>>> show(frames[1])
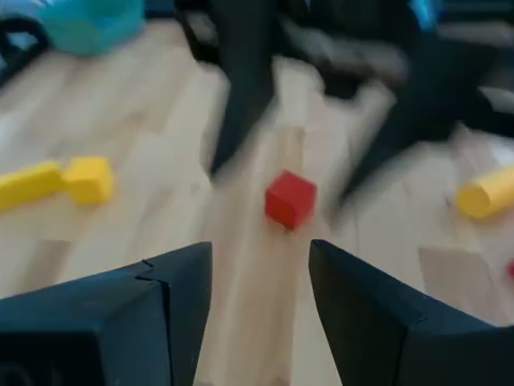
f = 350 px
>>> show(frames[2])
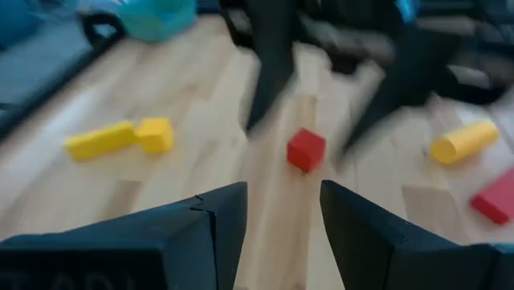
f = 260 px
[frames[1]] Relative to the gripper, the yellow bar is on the left.
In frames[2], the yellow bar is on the left.
